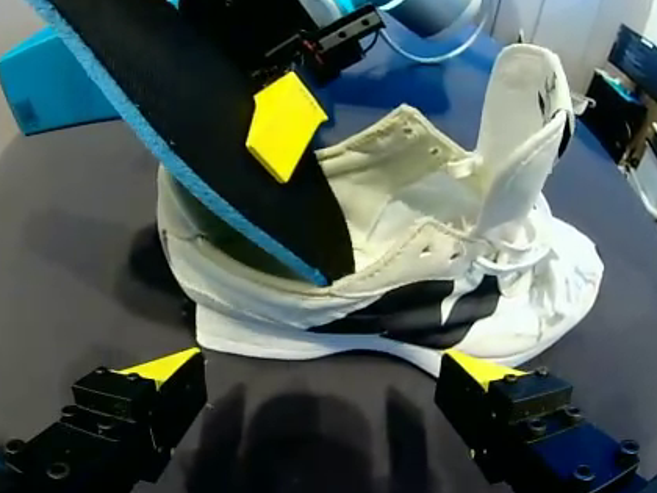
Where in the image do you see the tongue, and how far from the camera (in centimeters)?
(523, 113), 11.2 centimeters

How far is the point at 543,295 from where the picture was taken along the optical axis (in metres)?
0.154

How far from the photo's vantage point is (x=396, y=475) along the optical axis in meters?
0.151

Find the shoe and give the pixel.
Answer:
[452,271]

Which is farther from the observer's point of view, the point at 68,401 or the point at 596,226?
the point at 596,226

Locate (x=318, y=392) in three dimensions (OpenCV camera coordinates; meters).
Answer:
(-0.006, 0.085, 0.181)

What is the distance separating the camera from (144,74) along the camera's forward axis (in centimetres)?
7.1

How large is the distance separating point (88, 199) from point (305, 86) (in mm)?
264

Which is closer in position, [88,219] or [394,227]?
[394,227]

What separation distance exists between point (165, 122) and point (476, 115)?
0.423 metres

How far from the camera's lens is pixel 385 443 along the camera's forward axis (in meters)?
0.163

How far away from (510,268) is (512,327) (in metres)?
0.041

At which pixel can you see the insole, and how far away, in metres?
[125, 66], 0.065 metres

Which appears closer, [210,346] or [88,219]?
[210,346]

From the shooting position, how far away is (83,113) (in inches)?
12.90

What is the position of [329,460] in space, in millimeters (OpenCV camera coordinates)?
(1, 119, 156)

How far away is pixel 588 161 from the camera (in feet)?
1.173

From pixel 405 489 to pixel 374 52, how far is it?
59.2 cm

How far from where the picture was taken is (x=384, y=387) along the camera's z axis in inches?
7.25

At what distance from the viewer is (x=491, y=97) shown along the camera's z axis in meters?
0.126
